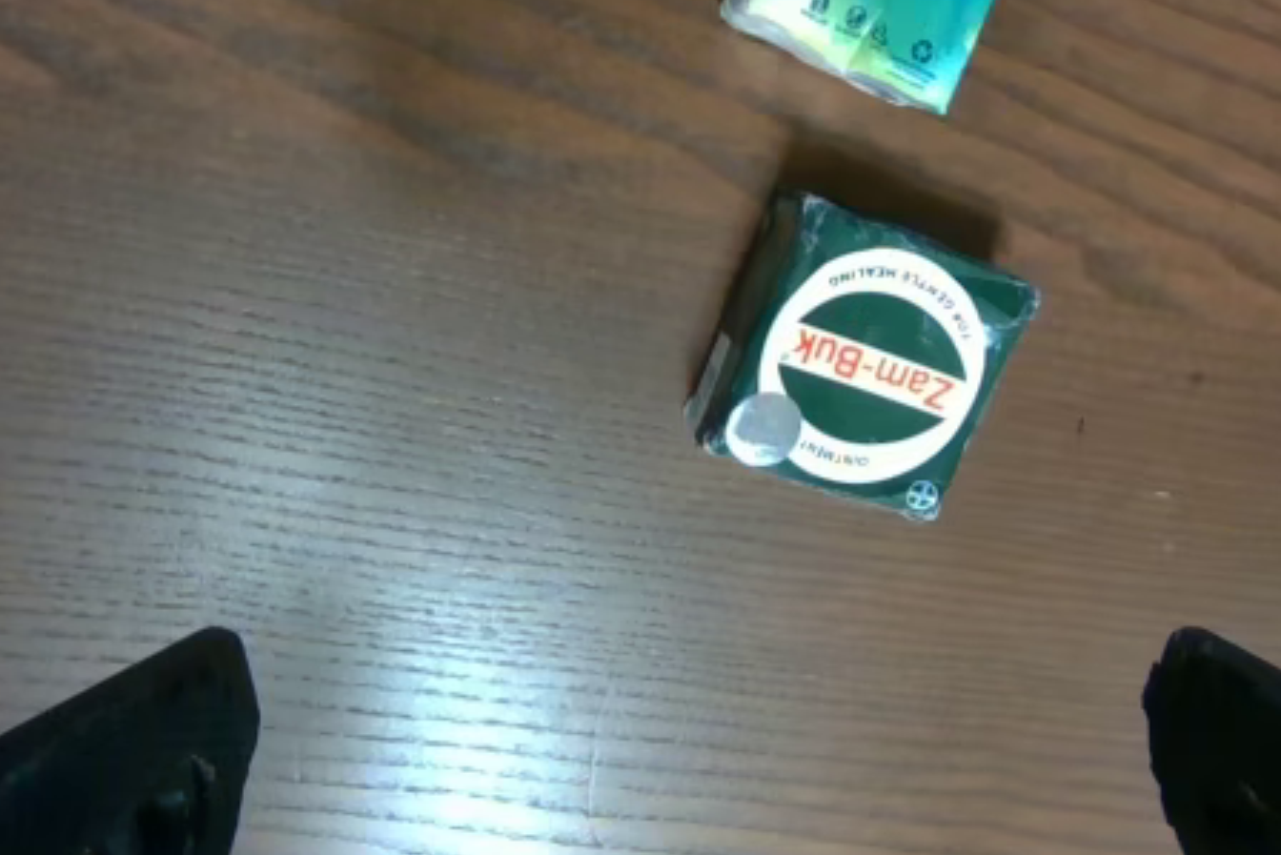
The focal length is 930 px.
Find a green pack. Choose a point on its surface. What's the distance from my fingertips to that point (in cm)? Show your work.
Where the fingertips would meet: pixel (684, 685), depth ~ 9.5 cm
Green pack: pixel (873, 324), depth ~ 20.9 cm
Forward = object depth - fingertip depth = 20.9 - 9.5 = 11.4 cm
Right of the fingertips ~ 4.1 cm
Down from the fingertips ~ -4.1 cm
Total distance = sqrt(forward**2 + right**2 + down**2) = sqrt(11.4**2 + 4.1**2 + (-4.1)**2) = 12.8 cm
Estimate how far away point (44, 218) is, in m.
0.19
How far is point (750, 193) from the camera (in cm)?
22.3
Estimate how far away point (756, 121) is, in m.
0.22
